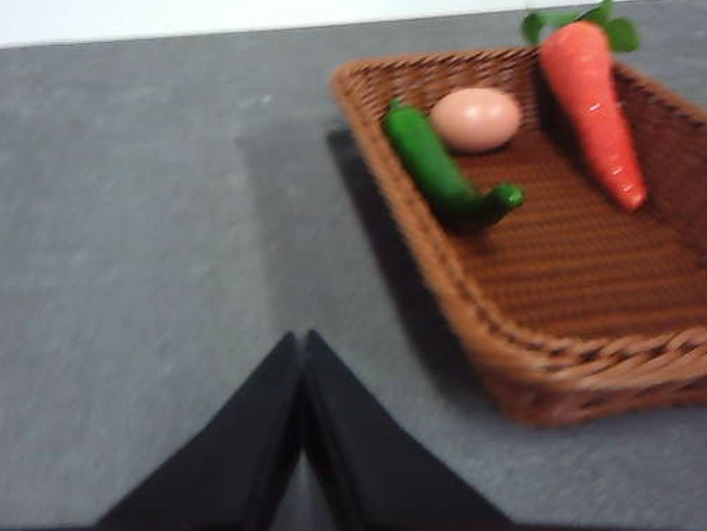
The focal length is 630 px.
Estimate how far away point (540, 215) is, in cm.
36.5
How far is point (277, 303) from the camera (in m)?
0.325
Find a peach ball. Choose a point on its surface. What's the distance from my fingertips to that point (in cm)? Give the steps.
Where the fingertips would meet: at (307, 348), depth ≈ 12.3 cm
Peach ball: at (474, 118), depth ≈ 41.0 cm
Forward = object depth − fingertip depth = 41.0 − 12.3 = 28.7 cm
Right of the fingertips ≈ 11.0 cm
Down from the fingertips ≈ -8.0 cm
Straight-line distance = √(forward² + right² + down²) = √(28.7² + 11.0² + (-8.0)²) = 31.8 cm
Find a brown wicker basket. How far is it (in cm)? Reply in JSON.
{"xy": [572, 281], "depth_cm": 31.6}
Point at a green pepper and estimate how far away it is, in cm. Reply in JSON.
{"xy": [439, 166], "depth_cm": 36.6}
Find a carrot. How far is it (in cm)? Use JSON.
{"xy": [593, 105], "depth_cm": 39.3}
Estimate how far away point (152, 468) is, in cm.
24.7
